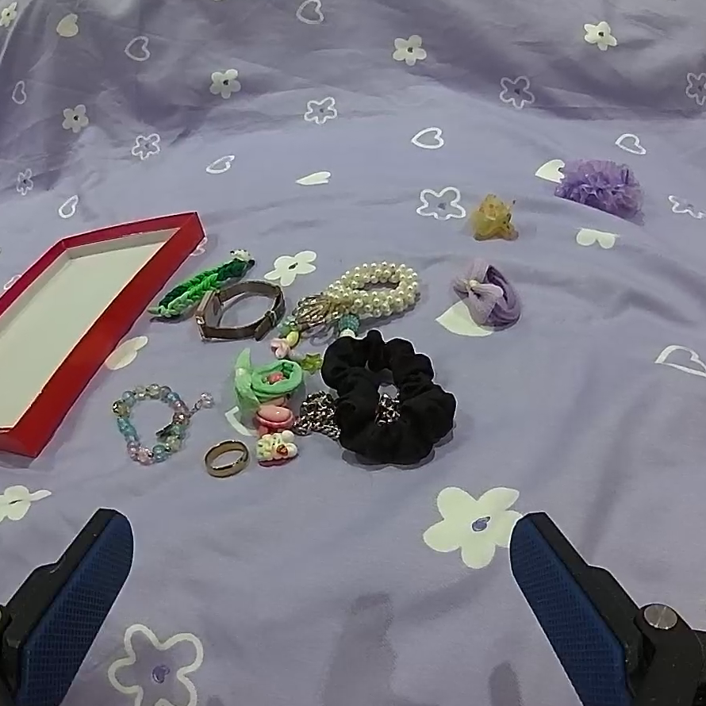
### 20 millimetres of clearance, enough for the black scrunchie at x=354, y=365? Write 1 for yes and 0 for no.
0

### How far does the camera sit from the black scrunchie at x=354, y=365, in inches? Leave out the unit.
10.4

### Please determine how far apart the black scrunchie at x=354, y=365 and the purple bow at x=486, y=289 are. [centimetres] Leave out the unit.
9.7

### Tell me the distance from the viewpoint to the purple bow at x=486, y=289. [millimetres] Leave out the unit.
282

